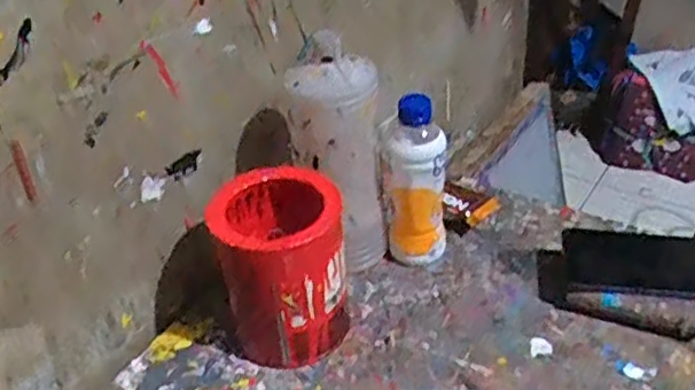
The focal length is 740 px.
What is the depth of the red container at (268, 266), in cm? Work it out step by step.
Edge pixels: (276, 166), (276, 368)
True span ~ 17.4 cm
Span in pixels = 368 - 166 = 202 px
Distance = focal length * true span / span in pixels = 740 * 17.4 / 202 = 63.7 cm
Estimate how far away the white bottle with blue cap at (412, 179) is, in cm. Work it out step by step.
Edge pixels: (415, 92), (415, 264)
True span ~ 16.4 cm
Span in pixels = 264 - 92 = 172 px
Distance = focal length * true span / span in pixels = 740 * 16.4 / 172 = 70.6 cm
